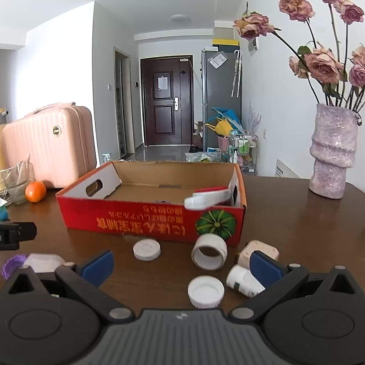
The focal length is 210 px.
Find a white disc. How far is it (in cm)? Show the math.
Pixel: (147, 249)
Opposite edges: (132, 252), (160, 247)
Span in pixels = √((160 - 132)² + (252 - 247)²) = 28 px
Physical span ≈ 4.2 cm
Depth = focal length × physical span / span in pixels = 210 × 4.2 / 28 = 31.5 cm
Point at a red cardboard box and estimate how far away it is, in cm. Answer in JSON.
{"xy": [153, 221], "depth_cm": 31.7}
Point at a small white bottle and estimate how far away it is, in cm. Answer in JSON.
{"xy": [243, 284], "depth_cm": 21.9}
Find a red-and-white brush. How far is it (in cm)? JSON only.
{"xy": [207, 198], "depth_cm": 25.3}
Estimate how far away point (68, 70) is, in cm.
214.1
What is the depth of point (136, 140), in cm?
413.6
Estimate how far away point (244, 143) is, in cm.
181.6
